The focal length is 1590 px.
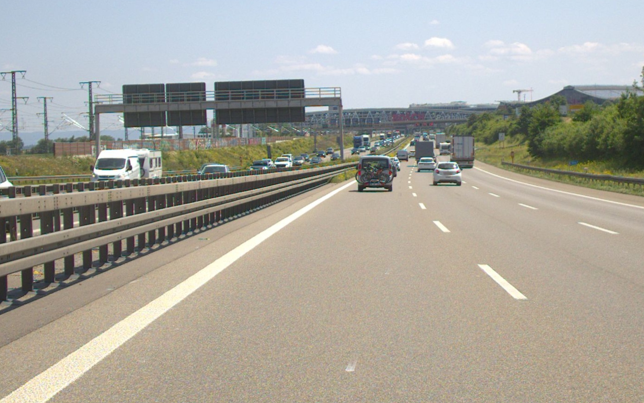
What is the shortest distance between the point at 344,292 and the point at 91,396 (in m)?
8.27

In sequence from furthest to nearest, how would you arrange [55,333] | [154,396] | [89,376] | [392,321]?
1. [392,321]
2. [55,333]
3. [89,376]
4. [154,396]

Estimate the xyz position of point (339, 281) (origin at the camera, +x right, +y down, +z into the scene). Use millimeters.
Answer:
(218, 1013, 20174)

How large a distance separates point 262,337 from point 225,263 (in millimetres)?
9466

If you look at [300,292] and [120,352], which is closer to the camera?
[120,352]

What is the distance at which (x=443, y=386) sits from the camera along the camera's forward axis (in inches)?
423

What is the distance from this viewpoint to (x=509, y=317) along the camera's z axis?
50.6ft

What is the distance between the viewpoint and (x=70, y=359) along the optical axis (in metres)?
12.0

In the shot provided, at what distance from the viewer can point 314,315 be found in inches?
616

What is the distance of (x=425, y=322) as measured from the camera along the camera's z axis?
15.1m

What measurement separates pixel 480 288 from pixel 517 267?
396 centimetres

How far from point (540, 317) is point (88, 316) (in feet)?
14.5

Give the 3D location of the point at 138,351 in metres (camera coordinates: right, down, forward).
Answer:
(-1.46, 1.18, 12.62)

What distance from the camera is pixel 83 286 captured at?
63.0 ft

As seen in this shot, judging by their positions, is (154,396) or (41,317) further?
(41,317)

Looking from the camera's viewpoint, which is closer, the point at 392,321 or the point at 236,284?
the point at 392,321

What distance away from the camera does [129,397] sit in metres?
10.2

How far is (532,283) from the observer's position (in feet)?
64.3

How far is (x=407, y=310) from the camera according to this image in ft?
53.4

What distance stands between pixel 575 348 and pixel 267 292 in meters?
6.13

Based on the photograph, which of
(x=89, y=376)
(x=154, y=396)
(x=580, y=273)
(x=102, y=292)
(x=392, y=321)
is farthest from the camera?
(x=580, y=273)

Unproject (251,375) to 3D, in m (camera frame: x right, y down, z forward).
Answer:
(-0.50, 1.23, 11.32)

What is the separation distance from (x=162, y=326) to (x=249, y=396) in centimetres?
433
